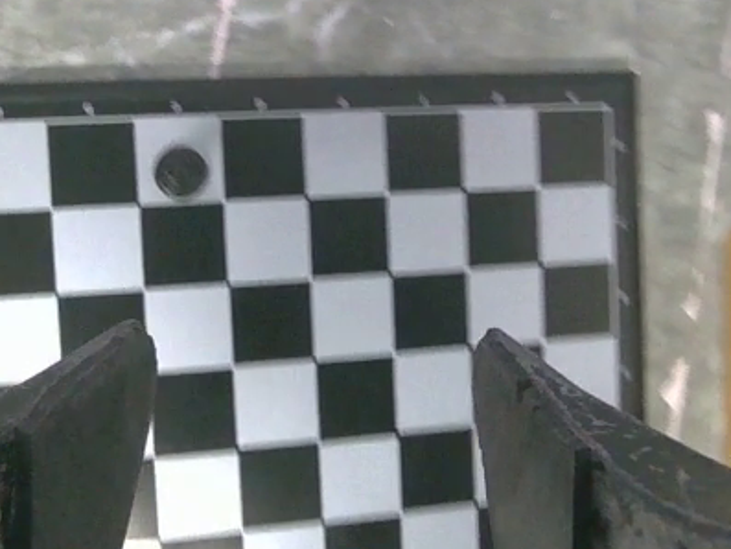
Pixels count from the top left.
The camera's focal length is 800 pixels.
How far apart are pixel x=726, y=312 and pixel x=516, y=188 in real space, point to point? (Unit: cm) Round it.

12

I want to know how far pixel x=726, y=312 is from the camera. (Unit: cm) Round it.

36

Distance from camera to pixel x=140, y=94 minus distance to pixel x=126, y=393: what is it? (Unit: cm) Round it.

17

